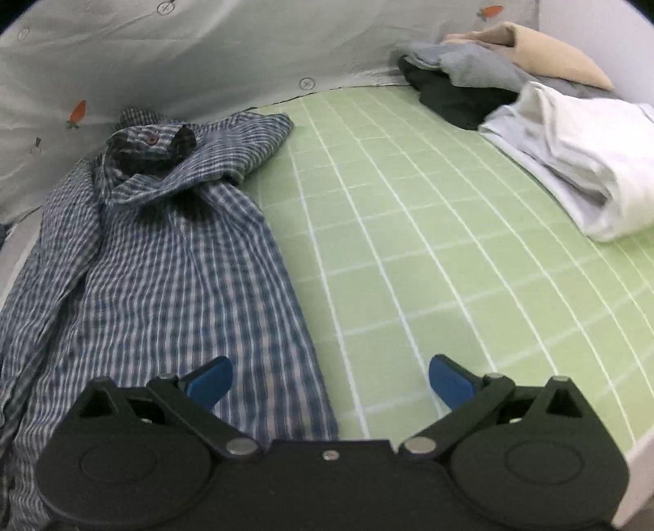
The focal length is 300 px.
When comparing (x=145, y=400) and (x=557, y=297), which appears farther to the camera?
(x=557, y=297)

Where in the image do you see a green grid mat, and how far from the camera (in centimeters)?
(429, 244), 20.0 centimeters

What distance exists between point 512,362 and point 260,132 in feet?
1.116

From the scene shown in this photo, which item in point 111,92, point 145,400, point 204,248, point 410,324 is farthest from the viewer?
point 111,92

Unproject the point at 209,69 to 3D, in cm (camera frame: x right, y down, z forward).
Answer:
(-20.6, -36.8, 38.2)

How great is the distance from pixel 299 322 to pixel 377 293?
0.165 feet

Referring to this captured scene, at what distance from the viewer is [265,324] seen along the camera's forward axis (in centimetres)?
16.7

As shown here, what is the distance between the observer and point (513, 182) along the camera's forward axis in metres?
0.249

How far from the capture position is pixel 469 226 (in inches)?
8.30

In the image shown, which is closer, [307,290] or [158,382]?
[158,382]

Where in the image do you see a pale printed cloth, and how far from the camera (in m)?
[204,61], 0.365 m

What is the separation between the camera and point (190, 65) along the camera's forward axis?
0.361 m

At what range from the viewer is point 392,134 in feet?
1.026

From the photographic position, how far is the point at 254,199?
0.819 feet

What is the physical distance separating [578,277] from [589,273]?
17mm

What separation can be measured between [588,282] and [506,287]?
85 millimetres

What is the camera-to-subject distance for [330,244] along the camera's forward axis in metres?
0.205

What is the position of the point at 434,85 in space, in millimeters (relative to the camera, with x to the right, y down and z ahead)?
(146, -293, 350)

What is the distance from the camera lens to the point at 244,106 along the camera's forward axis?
0.456 m
